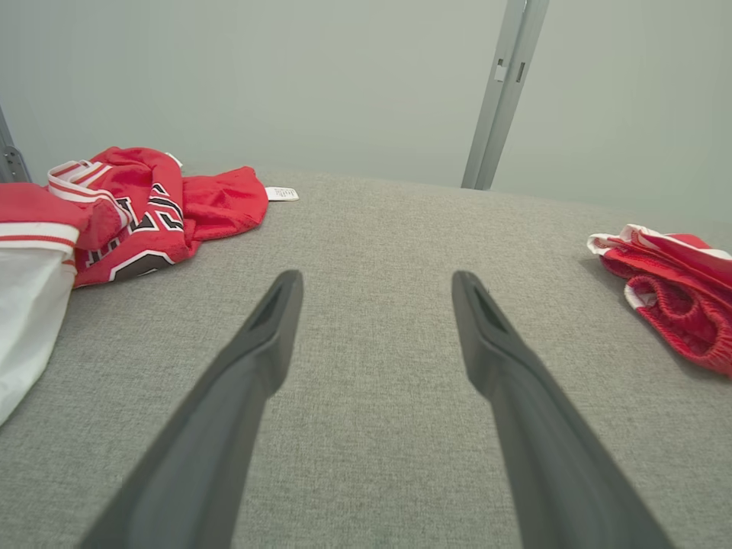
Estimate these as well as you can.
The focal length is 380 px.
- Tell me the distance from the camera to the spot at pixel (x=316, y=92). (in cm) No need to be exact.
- 65 centimetres
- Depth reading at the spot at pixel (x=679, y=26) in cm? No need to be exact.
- 56 centimetres
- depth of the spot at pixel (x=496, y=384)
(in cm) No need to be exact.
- 8 centimetres
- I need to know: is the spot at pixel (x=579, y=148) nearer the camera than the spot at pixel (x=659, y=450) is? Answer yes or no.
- No
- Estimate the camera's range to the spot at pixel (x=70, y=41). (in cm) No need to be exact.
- 58 centimetres
